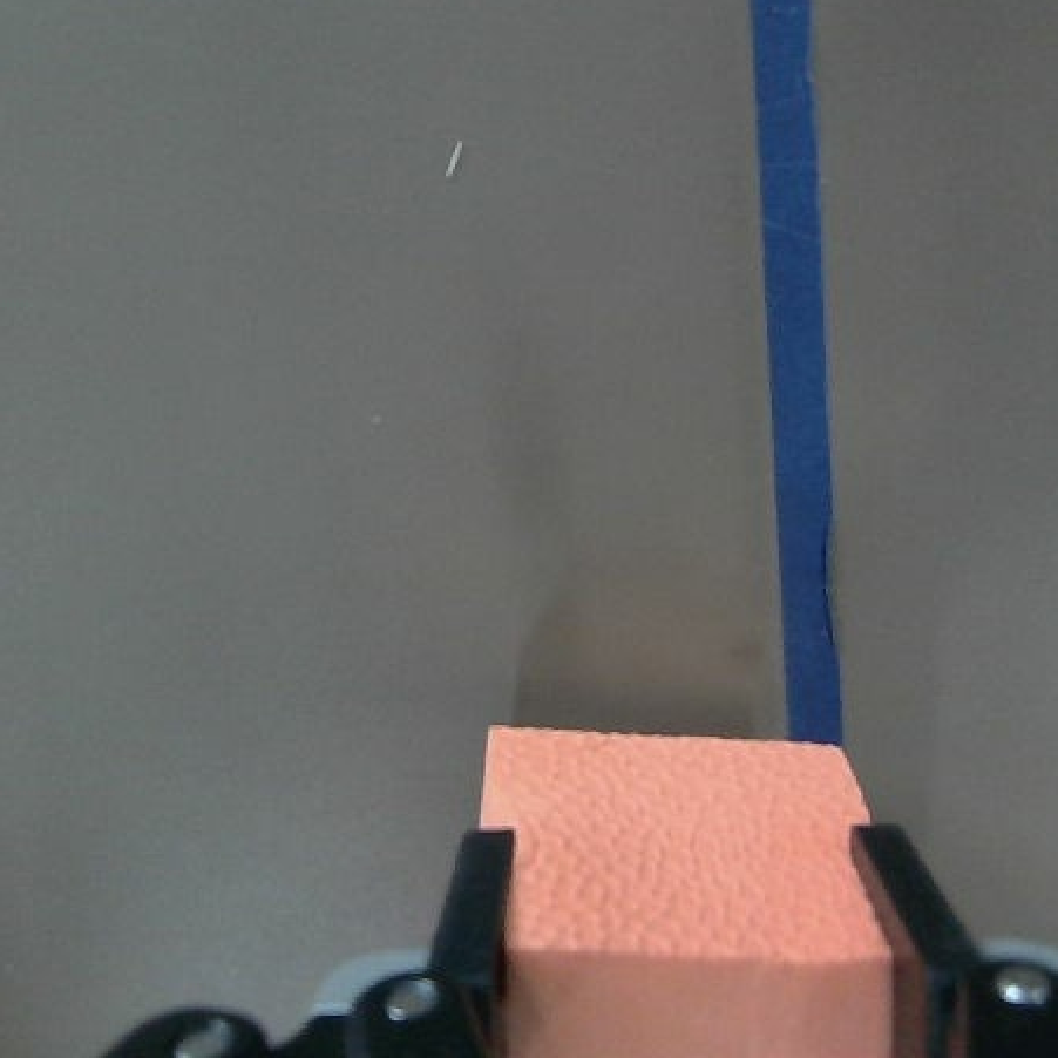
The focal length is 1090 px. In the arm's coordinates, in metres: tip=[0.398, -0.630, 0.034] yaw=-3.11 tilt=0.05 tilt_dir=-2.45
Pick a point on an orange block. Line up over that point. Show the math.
Orange block: at (683, 883)
Spot straight below the gripper: (681, 891)
Offset right in the picture ≈ -0.002 m
Offset up in the picture ≈ 0.010 m
Picture right, in the arm's axes = (cos(yaw), sin(yaw)) = (cos(-3.11), sin(-3.11)) = (-1.000, -0.032)
Picture up, in the arm's axes = (-sin(yaw), cos(yaw)) = (0.032, -1.000)
Move = offset right × picture right + offset up × picture up = -0.002 × (-1.000, -0.032) + 0.010 × (0.032, -1.000) = (0.002, -0.010) m
Goal = tip + move = (0.398, -0.630) + (0.002, -0.010) = (0.400, -0.640) m
Distance to move = √(0.002² + (-0.010)²) = 0.010 m
Lined up to begin with (within 0.02 m)? 0.010 < 0.02, so yes
